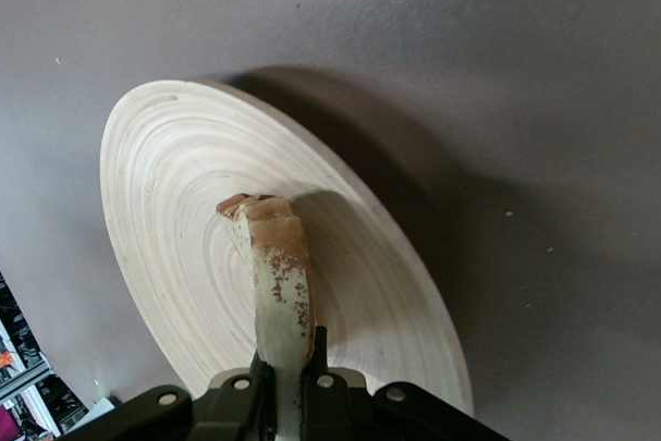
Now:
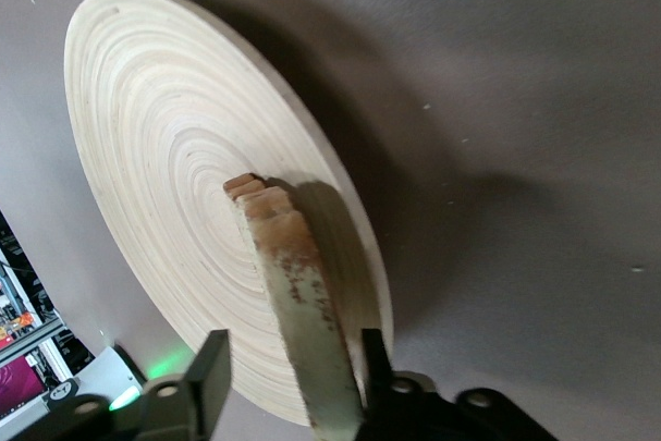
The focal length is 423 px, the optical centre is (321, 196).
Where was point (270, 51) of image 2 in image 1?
[331, 141]
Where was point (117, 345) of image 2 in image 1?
[112, 396]
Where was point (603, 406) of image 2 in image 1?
out of view
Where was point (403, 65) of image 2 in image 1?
[483, 173]
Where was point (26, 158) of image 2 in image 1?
[28, 204]
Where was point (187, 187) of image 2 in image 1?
[223, 260]
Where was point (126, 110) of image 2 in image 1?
[163, 183]
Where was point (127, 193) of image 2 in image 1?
[155, 260]
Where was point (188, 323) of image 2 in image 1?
hidden
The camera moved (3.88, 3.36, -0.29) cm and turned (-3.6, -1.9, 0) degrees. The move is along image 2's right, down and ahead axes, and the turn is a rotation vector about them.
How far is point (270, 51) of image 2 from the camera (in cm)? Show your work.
Same point in image 1: (331, 141)
Lens distortion: small
With the camera's turn undone = (331, 141) rotated by (3.6, 1.9, 0) degrees = (345, 114)
Disparity in x = 345 - 270 = 75 px
Pixels from centre = 345 - 321 = 24 px
Depth = (focal length * move right - pixels from centre * move ahead) / disparity = (423 * 3.88 - 24 * (-0.29)) / 75 = (1641.24 - (-6.96)) / 75 = 1648.2 / 75 = 22.0 cm
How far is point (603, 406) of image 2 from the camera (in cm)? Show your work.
Same point in image 1: out of view, so can't triangulate
Depth ≈ 17.5 cm
